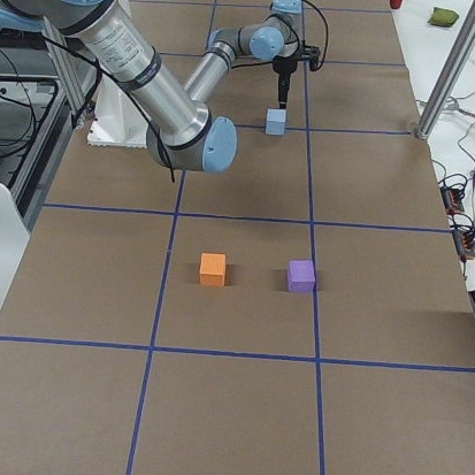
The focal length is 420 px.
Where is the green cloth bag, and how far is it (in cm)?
(441, 16), 201.4 cm
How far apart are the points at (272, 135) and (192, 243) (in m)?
0.502
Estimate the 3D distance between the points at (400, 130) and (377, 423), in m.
0.964
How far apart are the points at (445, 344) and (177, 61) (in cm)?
136.3
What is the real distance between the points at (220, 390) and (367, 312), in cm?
41.3
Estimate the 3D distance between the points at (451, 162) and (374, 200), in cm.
44.4
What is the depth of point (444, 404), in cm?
94.4
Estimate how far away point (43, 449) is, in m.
0.894
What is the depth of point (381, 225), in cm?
122.5
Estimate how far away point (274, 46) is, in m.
1.060
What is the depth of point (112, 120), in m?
1.453
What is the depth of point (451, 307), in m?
1.081
